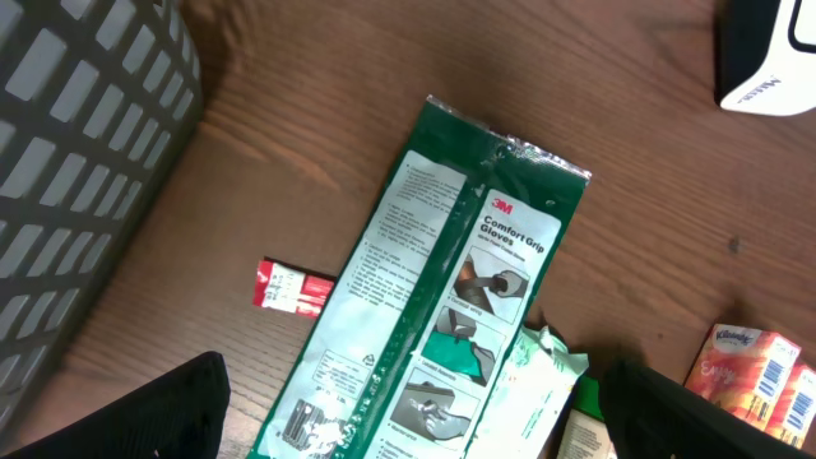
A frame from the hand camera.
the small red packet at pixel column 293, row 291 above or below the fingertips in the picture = above
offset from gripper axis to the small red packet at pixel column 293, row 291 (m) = 0.085 to the left / 0.100 down
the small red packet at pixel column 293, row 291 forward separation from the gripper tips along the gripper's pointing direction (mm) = 179
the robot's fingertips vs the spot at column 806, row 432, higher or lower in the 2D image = higher
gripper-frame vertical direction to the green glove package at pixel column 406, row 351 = down
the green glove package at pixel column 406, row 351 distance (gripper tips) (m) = 0.202
